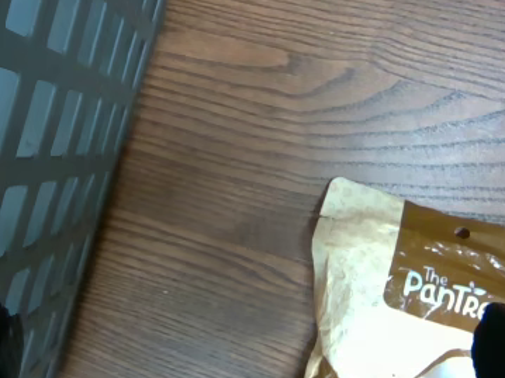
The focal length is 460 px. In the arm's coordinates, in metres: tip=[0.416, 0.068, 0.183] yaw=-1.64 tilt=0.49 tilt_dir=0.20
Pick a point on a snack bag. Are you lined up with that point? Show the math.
Snack bag: pixel (456, 285)
Spot straight below the gripper: (273, 228)
Gap right in the image ≈ 0.097 m
Gap up in the image ≈ -0.024 m
Image right, in the arm's axes = (cos(yaw), sin(yaw)) = (cos(-1.64), sin(-1.64)) = (-0.069, -0.998)
Image up, in the arm's axes = (-sin(yaw), cos(yaw)) = (0.998, -0.069)
Move = gap right × image right + gap up × image up = 0.097 × (-0.069, -0.998) + (-0.024) × (0.998, -0.069) = (-0.031, -0.095) m
Target = tip + move = (0.416, 0.068) + (-0.031, -0.095) = (0.385, -0.027) m
Distance to move = √((-0.031)² + (-0.095)²) = 0.100 m
Lined up (within 0.02 m)? 0.100 ≥ 0.02, so no
